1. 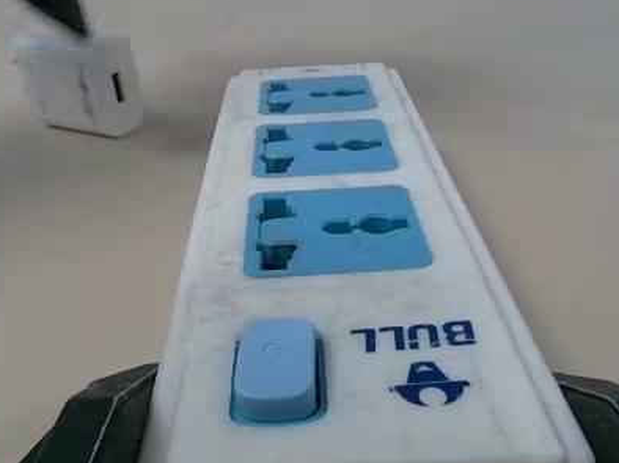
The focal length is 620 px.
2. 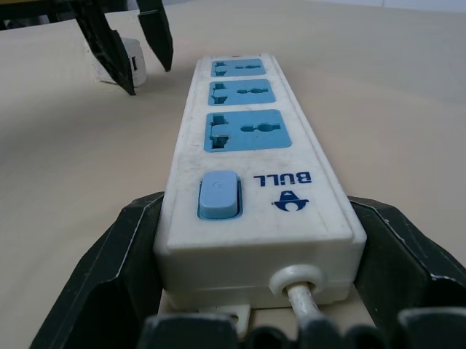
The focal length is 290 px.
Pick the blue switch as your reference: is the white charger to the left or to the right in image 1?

left

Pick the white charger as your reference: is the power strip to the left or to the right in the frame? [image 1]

right

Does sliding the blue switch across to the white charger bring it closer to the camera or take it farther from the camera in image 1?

farther

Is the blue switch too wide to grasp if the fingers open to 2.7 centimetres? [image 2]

no

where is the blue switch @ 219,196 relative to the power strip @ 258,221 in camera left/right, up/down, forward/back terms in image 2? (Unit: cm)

left: 1.0 centimetres / up: 0.6 centimetres / forward: 0.3 centimetres

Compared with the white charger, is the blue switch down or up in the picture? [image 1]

down

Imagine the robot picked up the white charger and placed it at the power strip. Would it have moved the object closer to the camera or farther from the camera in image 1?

closer

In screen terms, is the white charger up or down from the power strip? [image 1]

up

